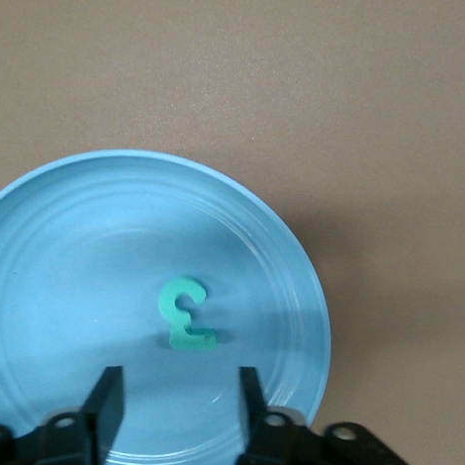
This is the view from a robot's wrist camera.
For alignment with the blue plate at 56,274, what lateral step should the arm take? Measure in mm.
Left: 69 mm.
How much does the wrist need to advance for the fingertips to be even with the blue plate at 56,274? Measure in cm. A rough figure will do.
5 cm.
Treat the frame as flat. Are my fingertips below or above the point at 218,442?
Above.
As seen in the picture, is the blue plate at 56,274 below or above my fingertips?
Above.
